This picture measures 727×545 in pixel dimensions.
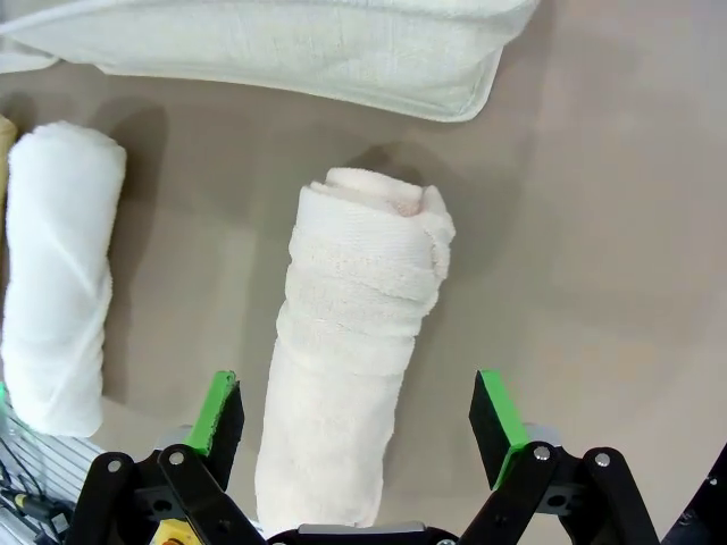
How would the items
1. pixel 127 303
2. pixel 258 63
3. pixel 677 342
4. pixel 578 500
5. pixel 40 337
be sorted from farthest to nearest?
pixel 127 303 > pixel 677 342 > pixel 40 337 > pixel 258 63 > pixel 578 500

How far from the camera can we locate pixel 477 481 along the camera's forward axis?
10.09 inches

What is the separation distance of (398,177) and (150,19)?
151 mm

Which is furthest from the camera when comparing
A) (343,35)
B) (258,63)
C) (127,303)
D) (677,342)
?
(127,303)

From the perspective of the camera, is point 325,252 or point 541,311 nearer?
point 325,252

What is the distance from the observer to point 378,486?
207 mm

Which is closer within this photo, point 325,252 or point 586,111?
point 325,252

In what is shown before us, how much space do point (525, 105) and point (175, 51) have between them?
0.614 ft

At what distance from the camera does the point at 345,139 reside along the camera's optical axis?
226 millimetres

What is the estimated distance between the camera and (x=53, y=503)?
511 mm

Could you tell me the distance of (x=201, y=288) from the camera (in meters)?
0.253

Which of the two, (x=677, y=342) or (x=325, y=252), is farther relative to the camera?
(x=677, y=342)

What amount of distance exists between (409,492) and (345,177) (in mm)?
214

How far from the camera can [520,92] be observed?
0.681 ft

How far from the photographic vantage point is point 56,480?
0.514m

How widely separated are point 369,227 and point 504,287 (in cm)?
10.3

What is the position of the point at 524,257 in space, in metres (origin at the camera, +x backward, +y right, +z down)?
(-0.226, 0.092, -0.013)

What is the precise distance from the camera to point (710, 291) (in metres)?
0.213

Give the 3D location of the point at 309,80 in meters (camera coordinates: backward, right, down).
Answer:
(-0.199, -0.028, -0.104)

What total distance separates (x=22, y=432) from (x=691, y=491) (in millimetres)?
912

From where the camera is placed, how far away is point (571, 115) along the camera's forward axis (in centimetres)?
20.6

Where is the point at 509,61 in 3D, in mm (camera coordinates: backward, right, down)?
(-205, 83, -125)

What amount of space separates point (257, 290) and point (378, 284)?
0.103 metres
